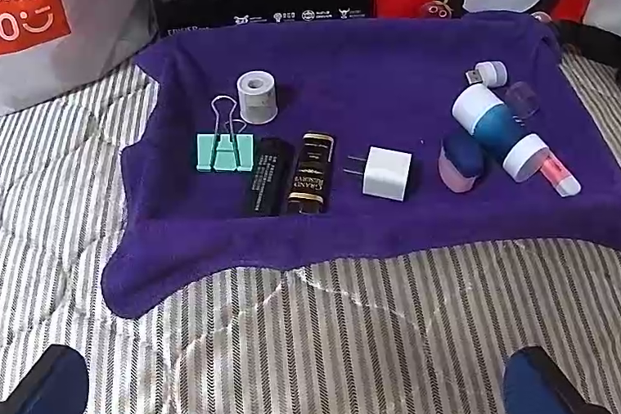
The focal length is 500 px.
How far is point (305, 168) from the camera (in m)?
0.346
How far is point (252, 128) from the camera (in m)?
0.387
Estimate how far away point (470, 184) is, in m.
0.332
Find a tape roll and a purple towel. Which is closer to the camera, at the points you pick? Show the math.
Tape roll: pixel (256, 90), depth ≈ 37.0 cm
Purple towel: pixel (384, 83), depth ≈ 41.4 cm
Depths: 37.0 < 41.4
Closer: tape roll
